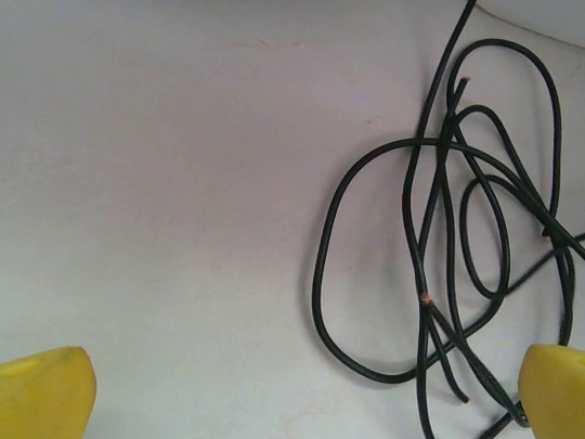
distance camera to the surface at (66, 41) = 135 millimeters.
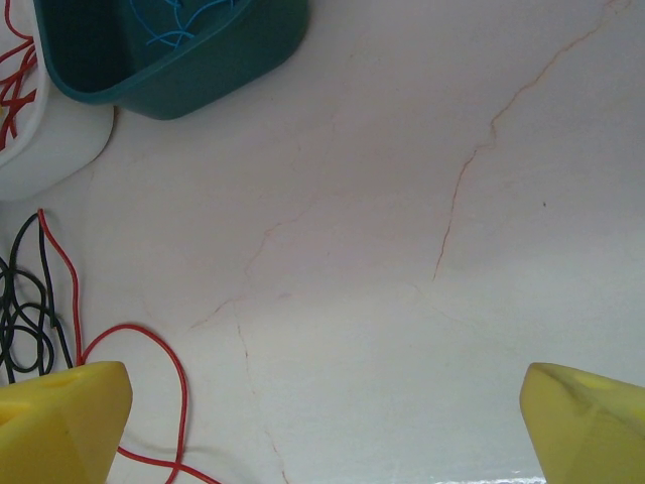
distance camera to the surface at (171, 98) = 237 millimeters.
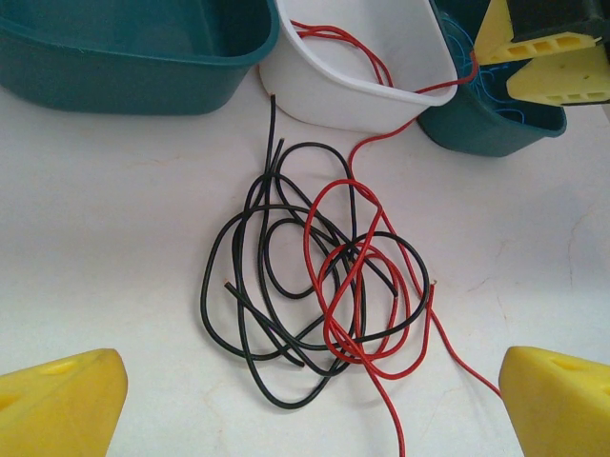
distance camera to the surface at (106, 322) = 182 millimeters.
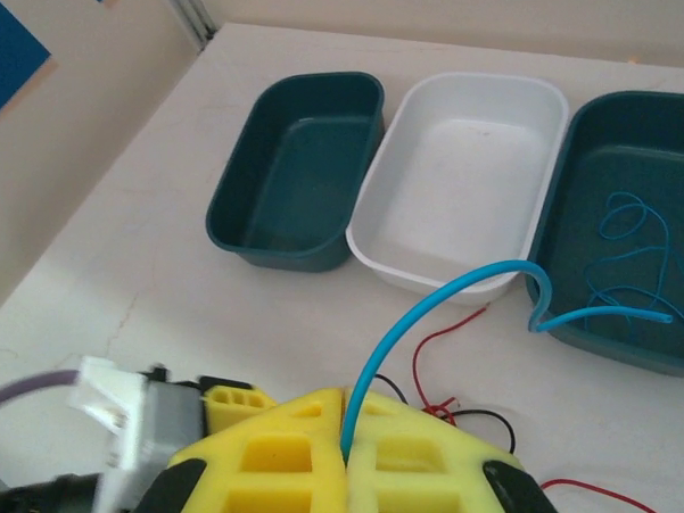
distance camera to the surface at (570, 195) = 440 millimeters.
